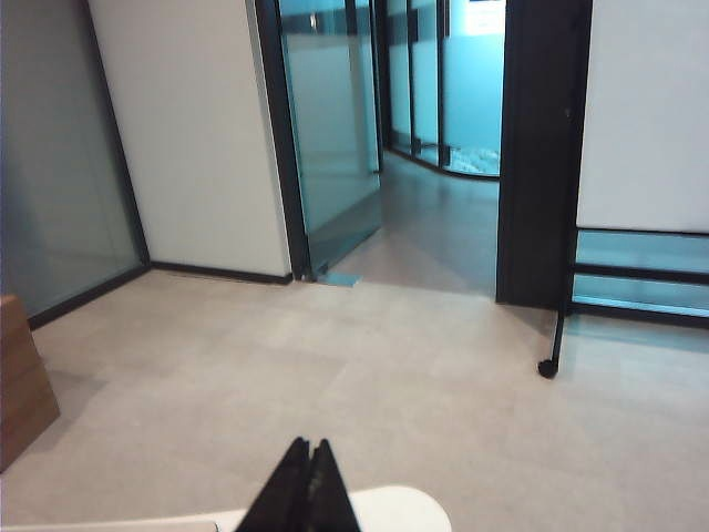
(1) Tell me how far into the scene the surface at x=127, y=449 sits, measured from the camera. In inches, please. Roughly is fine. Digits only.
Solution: 62
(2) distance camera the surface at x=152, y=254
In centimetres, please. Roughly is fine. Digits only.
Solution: 305
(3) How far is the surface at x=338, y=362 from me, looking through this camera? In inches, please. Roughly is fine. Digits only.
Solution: 77
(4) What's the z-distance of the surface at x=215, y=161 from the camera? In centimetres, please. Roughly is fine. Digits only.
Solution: 257
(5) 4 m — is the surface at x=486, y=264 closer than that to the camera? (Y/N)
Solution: Y
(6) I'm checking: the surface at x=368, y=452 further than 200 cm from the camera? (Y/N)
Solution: N
